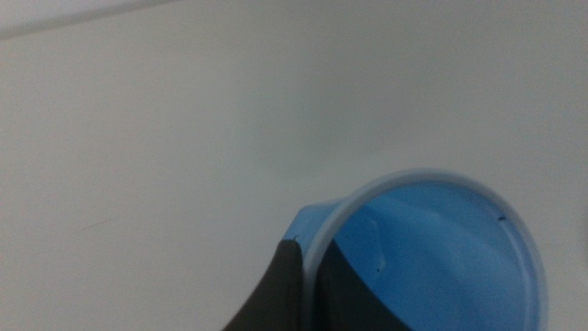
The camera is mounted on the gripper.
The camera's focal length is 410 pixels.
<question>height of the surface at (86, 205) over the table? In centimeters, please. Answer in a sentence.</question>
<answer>It's 0.0 centimeters up.</answer>
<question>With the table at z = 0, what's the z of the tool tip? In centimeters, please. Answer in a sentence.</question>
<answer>The tips are 13.4 centimeters up.</answer>
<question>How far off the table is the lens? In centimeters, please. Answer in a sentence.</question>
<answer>The camera is at 25.4 centimeters.</answer>
